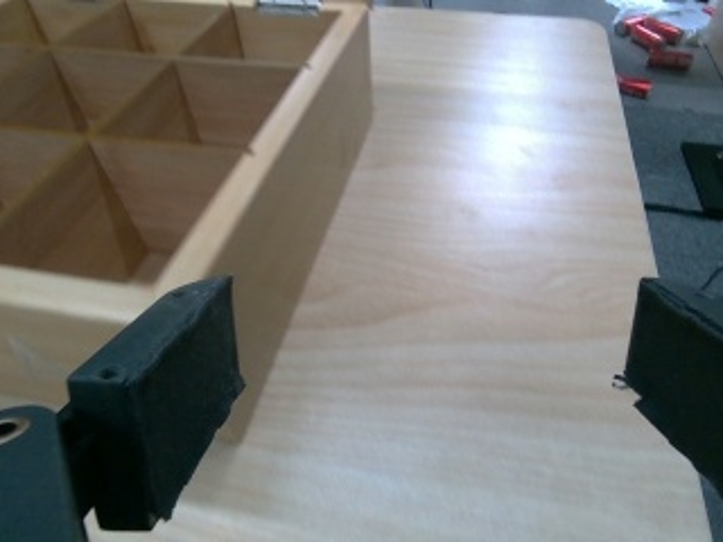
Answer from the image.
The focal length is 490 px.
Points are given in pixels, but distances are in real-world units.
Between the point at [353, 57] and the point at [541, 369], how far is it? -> 7.4 inches
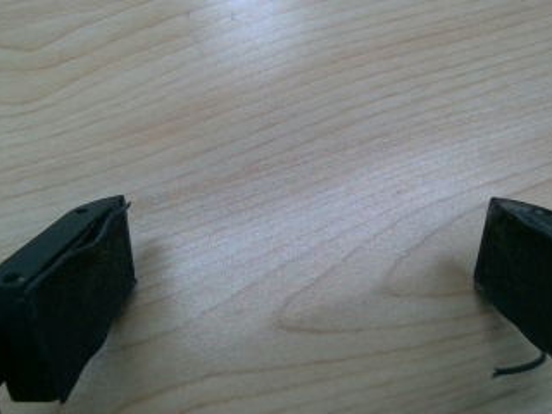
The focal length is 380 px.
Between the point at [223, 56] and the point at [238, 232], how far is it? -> 2.6 inches
